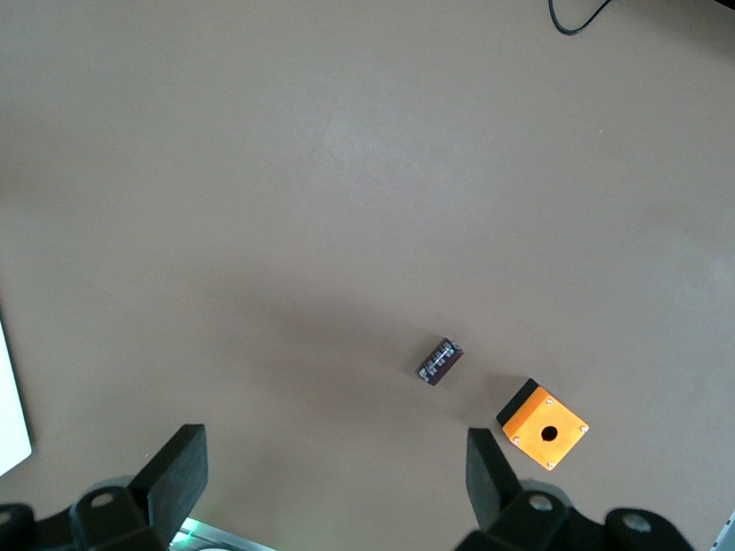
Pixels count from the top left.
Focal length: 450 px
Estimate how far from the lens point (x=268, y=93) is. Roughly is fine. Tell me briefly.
About 22 inches.
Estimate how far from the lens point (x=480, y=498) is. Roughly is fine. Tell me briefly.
About 5 inches.
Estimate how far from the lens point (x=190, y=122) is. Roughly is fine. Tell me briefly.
About 22 inches.
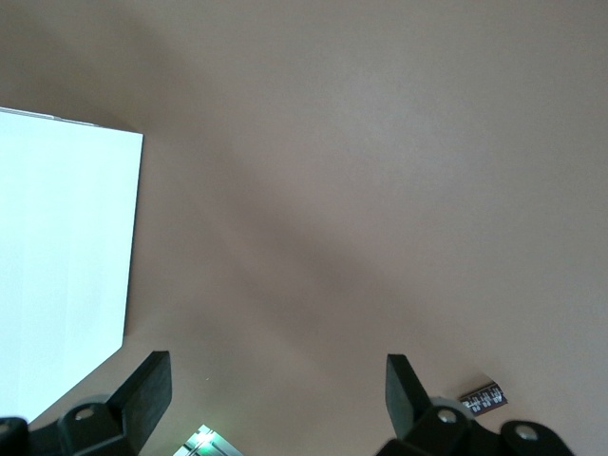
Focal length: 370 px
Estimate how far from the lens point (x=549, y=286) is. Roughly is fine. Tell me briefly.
About 20 inches.
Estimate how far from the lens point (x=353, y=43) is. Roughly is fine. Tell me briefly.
About 19 inches.
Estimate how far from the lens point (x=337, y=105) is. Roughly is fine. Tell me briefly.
About 20 inches.
